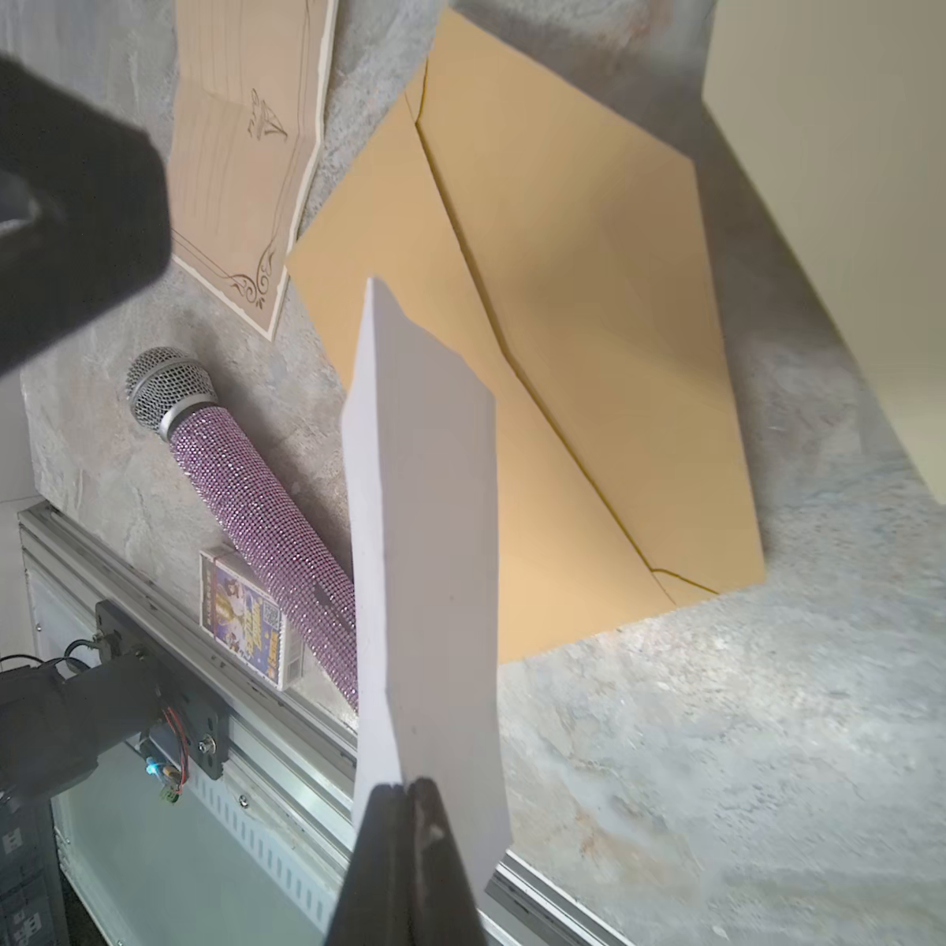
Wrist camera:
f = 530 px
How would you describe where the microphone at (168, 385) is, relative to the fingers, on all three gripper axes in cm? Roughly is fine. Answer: Left: 14 centimeters, up: 1 centimeter and forward: 24 centimeters
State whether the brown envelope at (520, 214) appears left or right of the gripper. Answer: Right
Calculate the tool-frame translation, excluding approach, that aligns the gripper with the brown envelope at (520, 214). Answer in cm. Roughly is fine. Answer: Right: 4 centimeters, up: 9 centimeters
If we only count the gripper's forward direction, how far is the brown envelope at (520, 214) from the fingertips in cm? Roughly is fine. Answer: Around 17 centimeters
